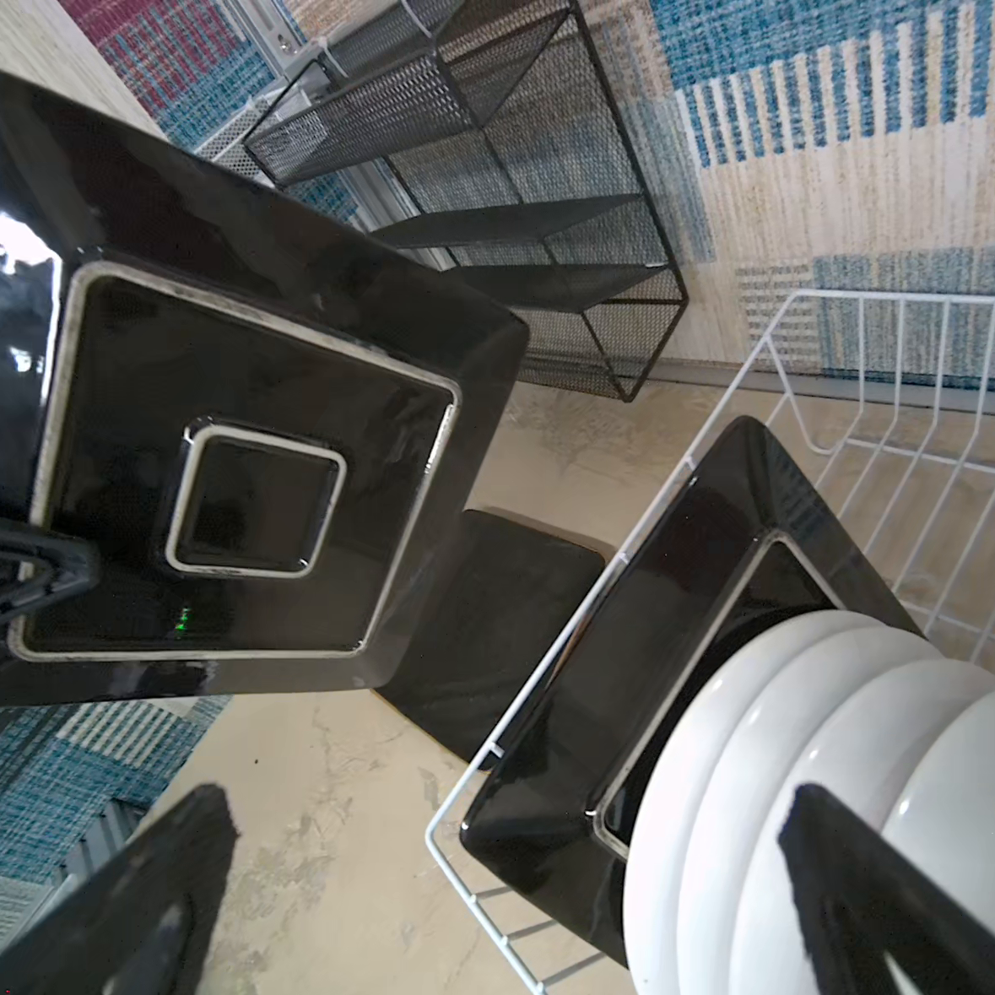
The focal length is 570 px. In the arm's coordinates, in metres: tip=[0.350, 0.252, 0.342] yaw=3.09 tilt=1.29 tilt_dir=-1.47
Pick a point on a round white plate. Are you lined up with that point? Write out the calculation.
Round white plate: pixel (835, 666)
Going straight down, the gripper lands at: (722, 968)
Offset right in the image ≈ 0.070 m
Offset up in the image ≈ 0.084 m
Image right, in the arm's axes = (cos(yaw), sin(yaw)) = (cos(3.09), sin(3.09)) = (-0.999, 0.052)
Image up, in the arm's axes = (-sin(yaw), cos(yaw)) = (-0.052, -0.999)
Move = offset right · image right + offset up · image up = 0.070 · (-0.999, 0.052) + 0.084 · (-0.052, -0.999) = (-0.074, -0.080) m
Target = tip + move = (0.350, 0.252) + (-0.074, -0.080) = (0.276, 0.172) m
Length of the move = √((-0.074)² + (-0.080)²) = 0.109 m
Lined up (within 0.02 m)? 0.109 ≥ 0.02, so no
